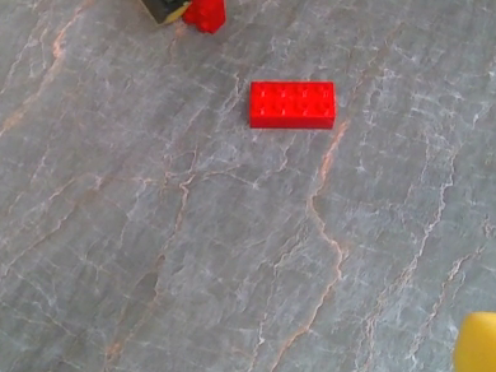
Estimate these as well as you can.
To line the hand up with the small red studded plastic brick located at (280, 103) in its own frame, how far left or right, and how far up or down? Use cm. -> 5.5 cm right / 6.2 cm down.
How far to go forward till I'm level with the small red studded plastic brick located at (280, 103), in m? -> About 0.287 m.
